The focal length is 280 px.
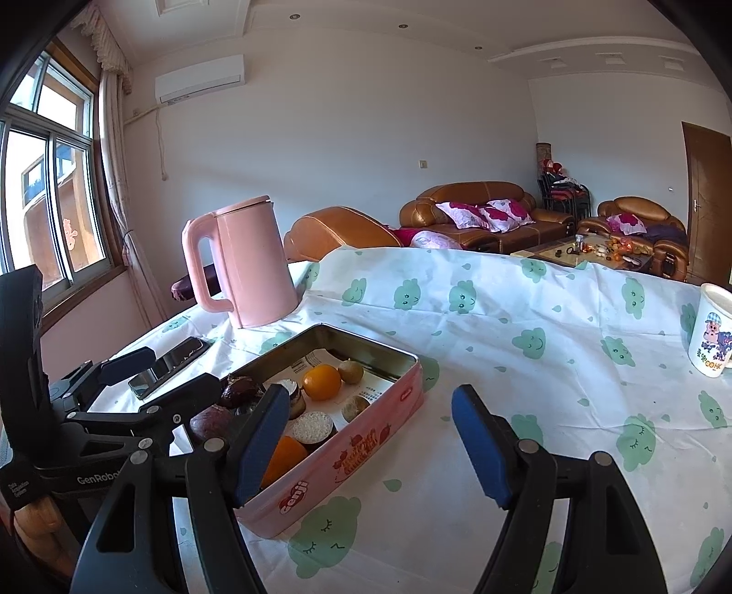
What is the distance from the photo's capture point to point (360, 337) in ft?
0.966

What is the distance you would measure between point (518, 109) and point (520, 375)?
4697 mm

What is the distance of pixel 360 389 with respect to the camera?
0.934 ft

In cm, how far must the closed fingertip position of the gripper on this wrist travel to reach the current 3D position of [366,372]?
17.9

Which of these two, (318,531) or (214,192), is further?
(214,192)

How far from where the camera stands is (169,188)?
1.731m

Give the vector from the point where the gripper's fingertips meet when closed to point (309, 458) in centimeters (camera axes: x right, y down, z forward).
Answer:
(-4.0, 5.7, 3.3)

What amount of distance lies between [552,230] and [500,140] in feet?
5.192

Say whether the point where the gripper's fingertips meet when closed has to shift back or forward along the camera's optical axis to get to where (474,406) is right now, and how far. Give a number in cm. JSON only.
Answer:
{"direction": "back", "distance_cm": 3.3}

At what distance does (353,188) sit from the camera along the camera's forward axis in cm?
247.6

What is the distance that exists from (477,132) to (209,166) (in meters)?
3.096

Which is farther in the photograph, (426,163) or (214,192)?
(426,163)

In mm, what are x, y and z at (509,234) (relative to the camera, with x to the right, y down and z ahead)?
(1299, -745, 2305)

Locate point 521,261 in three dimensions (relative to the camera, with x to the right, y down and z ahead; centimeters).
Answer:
(23.8, -8.3, 38.9)

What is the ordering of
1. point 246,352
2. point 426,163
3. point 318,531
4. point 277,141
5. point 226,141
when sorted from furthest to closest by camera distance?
point 426,163 > point 277,141 > point 226,141 > point 246,352 > point 318,531

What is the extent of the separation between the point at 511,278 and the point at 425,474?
319 millimetres

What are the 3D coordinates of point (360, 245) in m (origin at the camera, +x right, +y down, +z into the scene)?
(-0.041, -0.332, 1.310)

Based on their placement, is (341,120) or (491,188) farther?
(491,188)

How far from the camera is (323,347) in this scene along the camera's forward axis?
35.1cm

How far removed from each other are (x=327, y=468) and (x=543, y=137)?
515.1 cm

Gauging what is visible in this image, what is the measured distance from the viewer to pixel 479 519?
14.1cm

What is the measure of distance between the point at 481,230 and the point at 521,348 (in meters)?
2.226

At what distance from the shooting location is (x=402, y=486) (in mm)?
177

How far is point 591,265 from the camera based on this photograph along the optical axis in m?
0.333

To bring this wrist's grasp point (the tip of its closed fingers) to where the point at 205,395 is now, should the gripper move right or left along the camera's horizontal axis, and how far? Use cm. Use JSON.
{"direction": "left", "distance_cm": 9.2}

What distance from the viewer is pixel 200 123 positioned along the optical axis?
5.394ft

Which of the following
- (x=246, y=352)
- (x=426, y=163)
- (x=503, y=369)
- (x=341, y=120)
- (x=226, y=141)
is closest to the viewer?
(x=503, y=369)
